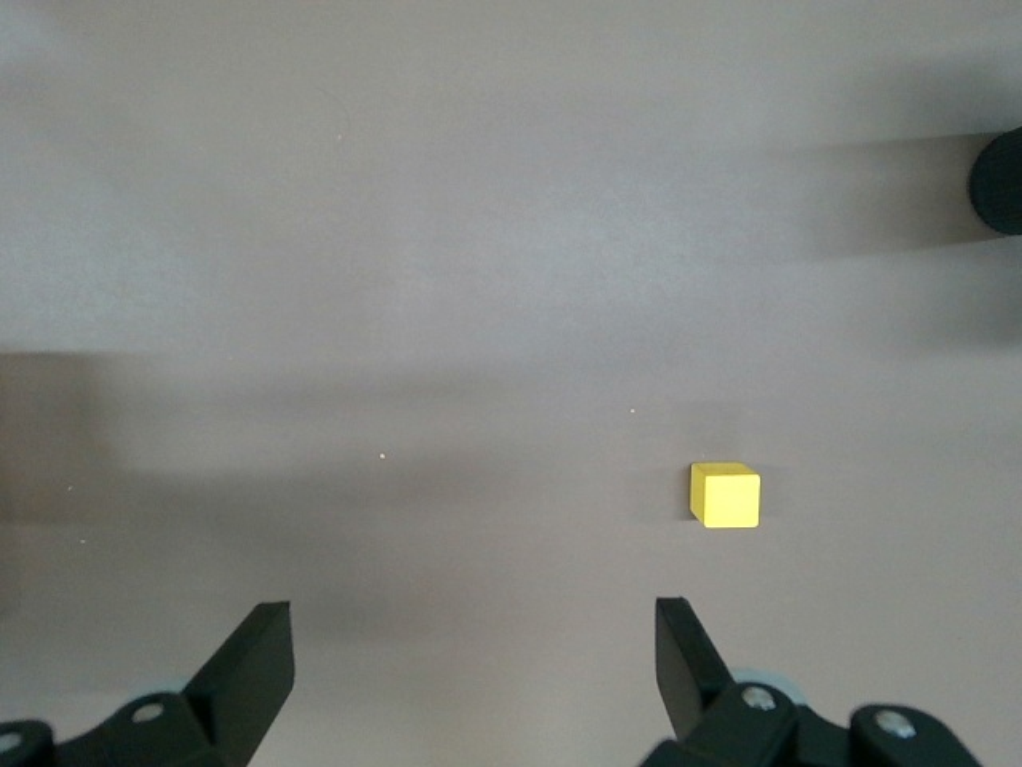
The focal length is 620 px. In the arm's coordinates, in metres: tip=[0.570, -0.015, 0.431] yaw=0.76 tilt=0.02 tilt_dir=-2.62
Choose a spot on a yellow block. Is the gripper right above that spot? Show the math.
Yellow block: at (725, 488)
Where the gripper would land: (509, 398)
Error right in the image ≈ 0.196 m
Error up in the image ≈ -0.080 m
Image right, in the arm's axes = (cos(yaw), sin(yaw)) = (cos(0.76), sin(0.76)) = (0.725, 0.689)
Image up, in the arm's axes = (-sin(yaw), cos(yaw)) = (-0.689, 0.725)
Move = error right × image right + error up × image up = 0.196 × (0.725, 0.689) + (-0.080) × (-0.689, 0.725) = (0.197, 0.077) m
Target = tip + move = (0.570, -0.015) + (0.197, 0.077) = (0.767, 0.062) m
Distance to move = √(0.197² + 0.077²) = 0.212 m
Lined up (within 0.02 m)? 0.212 ≥ 0.02, so no
